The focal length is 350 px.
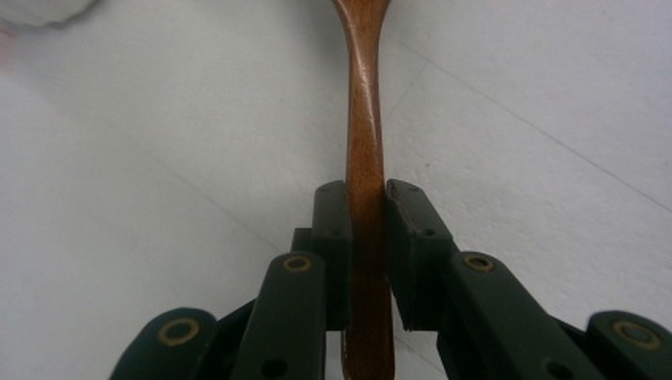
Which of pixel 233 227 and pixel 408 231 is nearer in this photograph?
pixel 408 231

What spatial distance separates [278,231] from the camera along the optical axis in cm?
13.2

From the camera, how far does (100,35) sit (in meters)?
0.145

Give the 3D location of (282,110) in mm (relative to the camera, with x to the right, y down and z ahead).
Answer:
(-21, -31, 136)

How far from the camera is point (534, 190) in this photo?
0.126 meters

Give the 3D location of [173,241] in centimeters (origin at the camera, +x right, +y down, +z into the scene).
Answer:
(-6.3, 2.0, 13.4)

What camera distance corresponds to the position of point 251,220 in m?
0.133

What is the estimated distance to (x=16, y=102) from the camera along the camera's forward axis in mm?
145

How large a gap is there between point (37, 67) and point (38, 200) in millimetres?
57

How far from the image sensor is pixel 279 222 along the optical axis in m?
0.132

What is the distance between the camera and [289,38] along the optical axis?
5.44 inches

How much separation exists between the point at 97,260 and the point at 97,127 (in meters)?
0.054

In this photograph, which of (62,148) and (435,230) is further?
(62,148)

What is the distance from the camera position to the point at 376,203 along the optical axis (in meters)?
0.095

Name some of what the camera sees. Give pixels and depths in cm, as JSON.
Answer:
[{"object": "brown handle", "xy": [365, 197], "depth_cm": 9.4}]

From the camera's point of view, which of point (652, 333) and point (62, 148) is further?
point (62, 148)

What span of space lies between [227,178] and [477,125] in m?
0.098

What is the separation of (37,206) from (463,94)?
176mm
